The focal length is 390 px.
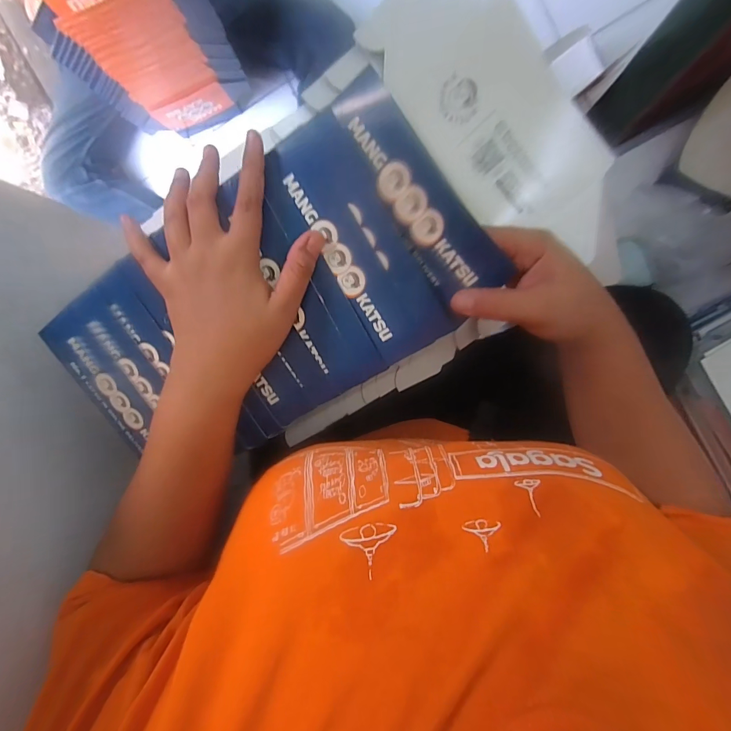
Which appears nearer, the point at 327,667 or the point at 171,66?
the point at 327,667

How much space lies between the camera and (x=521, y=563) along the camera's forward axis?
0.662 ft

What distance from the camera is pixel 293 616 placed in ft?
0.61

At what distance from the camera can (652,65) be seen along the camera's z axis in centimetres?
71.3

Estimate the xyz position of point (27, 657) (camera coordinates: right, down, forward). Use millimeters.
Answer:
(-251, 217, 261)

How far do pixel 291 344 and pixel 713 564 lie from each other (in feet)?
0.95

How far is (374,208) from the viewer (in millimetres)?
270

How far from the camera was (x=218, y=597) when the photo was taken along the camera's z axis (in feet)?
0.64

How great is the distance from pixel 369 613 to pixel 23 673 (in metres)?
0.28

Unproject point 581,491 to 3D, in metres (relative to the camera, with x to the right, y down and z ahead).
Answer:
(0.130, 0.077, 0.238)

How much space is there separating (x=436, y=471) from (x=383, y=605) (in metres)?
0.09

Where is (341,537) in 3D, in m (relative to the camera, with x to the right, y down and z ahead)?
(-0.014, 0.100, 0.219)

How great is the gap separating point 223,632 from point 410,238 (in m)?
0.26

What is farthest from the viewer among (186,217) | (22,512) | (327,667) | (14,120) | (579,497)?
(14,120)

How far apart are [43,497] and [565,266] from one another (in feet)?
1.54

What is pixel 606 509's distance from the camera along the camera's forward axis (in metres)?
0.23

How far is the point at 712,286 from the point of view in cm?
70.5

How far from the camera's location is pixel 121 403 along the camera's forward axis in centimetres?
32.4

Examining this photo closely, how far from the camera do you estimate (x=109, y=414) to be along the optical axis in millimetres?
331

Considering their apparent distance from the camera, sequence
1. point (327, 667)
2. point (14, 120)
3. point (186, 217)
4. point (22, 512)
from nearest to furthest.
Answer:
point (327, 667), point (186, 217), point (22, 512), point (14, 120)

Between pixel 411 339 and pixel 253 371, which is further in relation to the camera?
pixel 411 339

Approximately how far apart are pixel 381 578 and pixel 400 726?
0.06 meters

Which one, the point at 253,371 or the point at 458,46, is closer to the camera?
the point at 253,371
